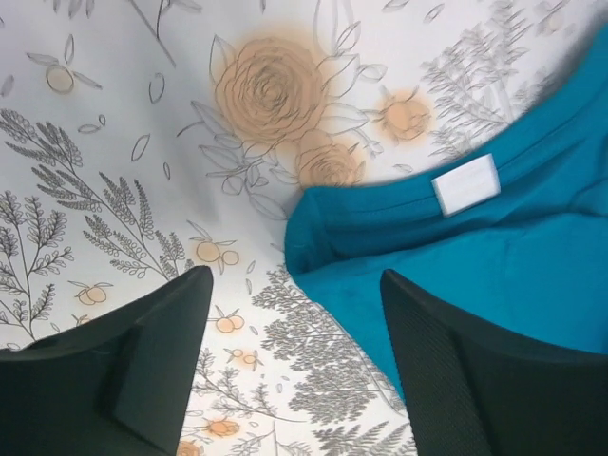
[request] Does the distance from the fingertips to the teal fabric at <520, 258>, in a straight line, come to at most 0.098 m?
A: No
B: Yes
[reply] A
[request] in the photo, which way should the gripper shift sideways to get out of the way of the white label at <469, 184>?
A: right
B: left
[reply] B
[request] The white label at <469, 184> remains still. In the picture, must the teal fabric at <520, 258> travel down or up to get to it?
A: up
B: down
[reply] A
